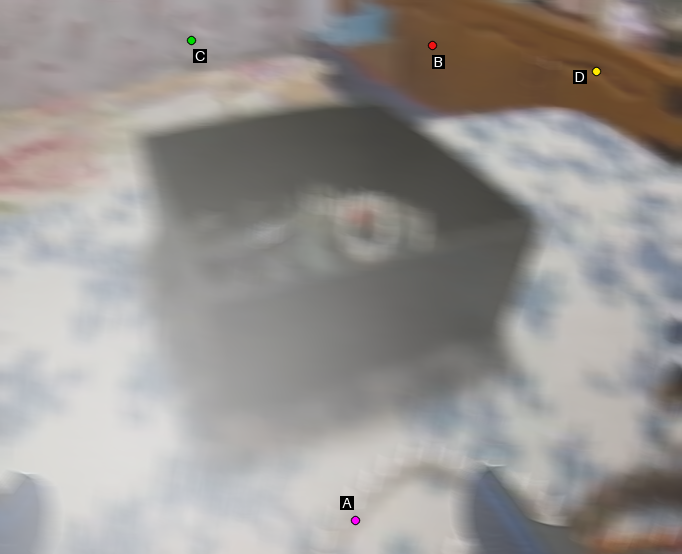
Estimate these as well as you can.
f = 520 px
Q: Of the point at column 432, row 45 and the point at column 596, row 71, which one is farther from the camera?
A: point at column 432, row 45
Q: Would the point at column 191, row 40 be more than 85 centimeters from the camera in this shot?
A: yes
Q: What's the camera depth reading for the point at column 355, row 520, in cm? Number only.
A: 15.1
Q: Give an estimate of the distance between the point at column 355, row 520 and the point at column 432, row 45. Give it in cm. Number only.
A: 186.2
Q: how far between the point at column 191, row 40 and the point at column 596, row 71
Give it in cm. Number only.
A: 150.5
